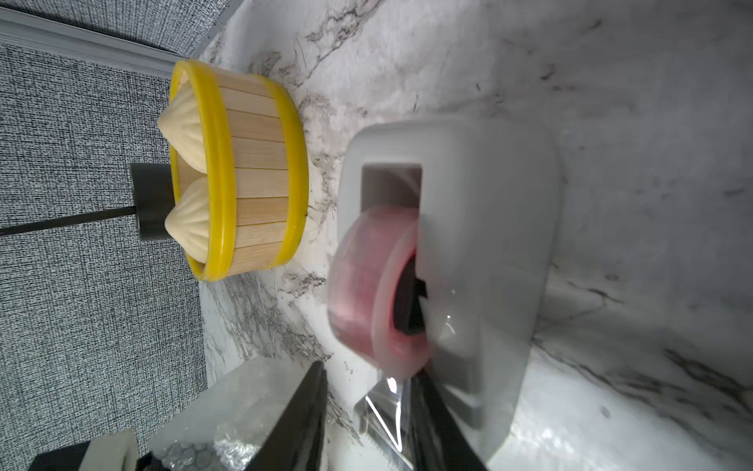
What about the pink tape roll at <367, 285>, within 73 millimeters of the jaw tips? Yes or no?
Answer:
Yes
